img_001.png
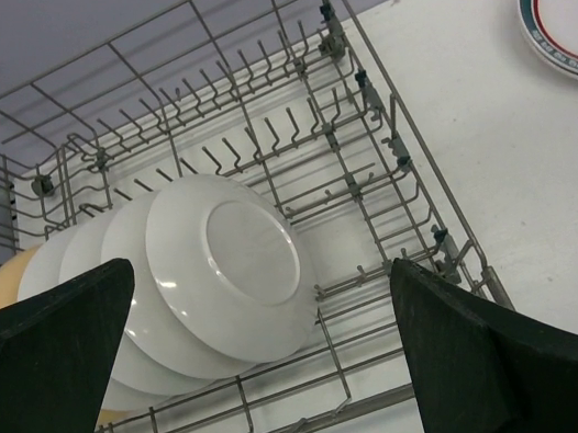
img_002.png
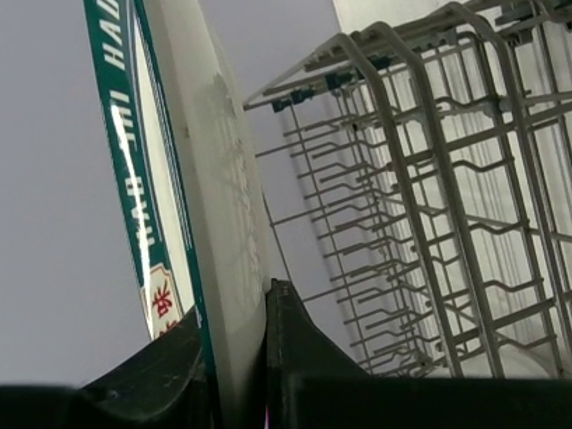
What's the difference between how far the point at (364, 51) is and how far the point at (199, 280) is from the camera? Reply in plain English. I'd say 156 mm.
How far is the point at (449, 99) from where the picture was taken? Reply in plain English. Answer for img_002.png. Maybe 439 mm.
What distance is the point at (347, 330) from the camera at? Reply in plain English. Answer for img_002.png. Maybe 719 mm.
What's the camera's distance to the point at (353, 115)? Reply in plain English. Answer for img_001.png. 547 mm or so.
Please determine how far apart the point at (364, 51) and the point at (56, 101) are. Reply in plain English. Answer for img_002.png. Roughly 493 mm in a straight line.
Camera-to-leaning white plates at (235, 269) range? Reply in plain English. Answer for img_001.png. 358 mm.
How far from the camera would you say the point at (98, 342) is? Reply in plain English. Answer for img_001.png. I'd say 119 mm.
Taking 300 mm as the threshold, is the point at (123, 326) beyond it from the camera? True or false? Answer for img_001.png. False
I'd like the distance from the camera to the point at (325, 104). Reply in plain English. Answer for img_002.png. Maybe 677 mm.
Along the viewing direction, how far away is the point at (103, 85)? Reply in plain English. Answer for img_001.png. I'd estimate 549 mm.
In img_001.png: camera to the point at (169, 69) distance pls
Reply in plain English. Its depth is about 561 mm.
